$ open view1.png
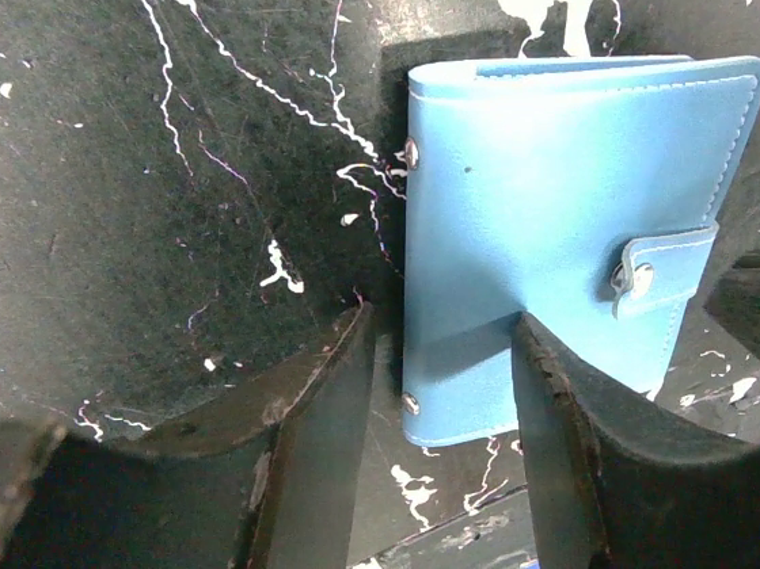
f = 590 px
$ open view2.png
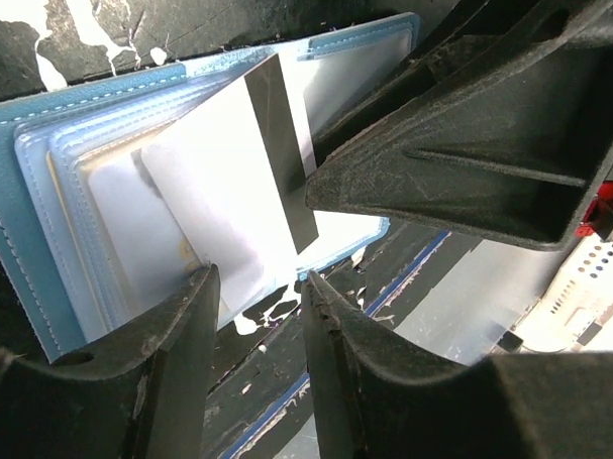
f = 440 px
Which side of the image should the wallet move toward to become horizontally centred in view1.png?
left
